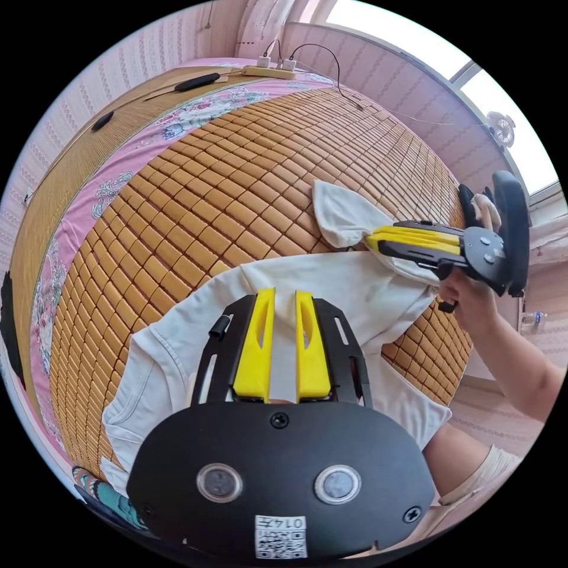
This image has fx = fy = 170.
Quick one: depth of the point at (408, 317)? 22.3 cm
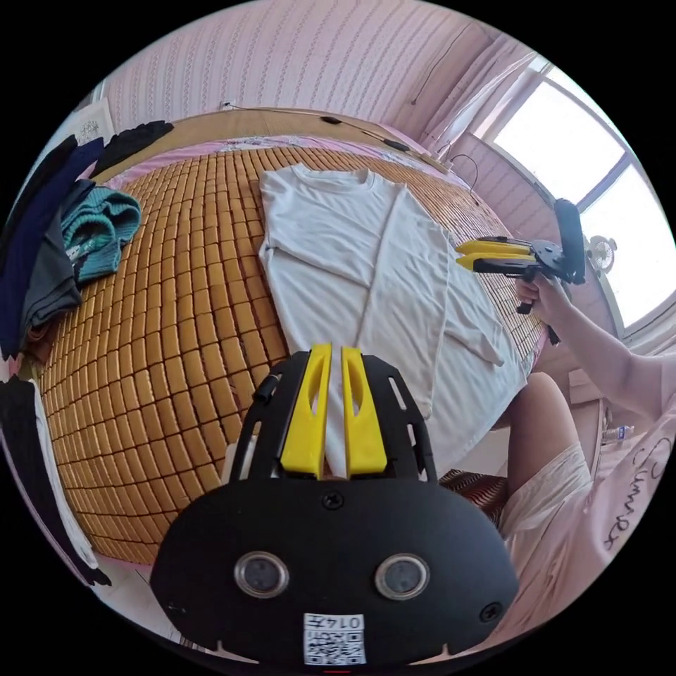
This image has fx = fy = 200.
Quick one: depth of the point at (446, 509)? 4.1 cm
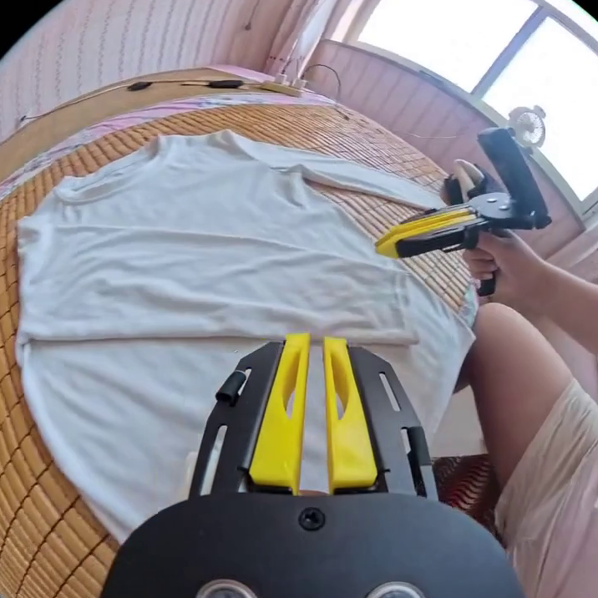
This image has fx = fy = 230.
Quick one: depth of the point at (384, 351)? 27.8 cm
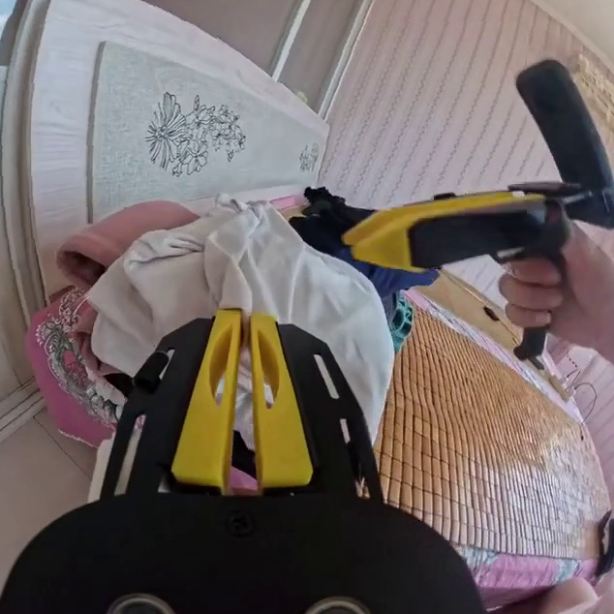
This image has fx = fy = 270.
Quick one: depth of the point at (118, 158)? 41.9 cm
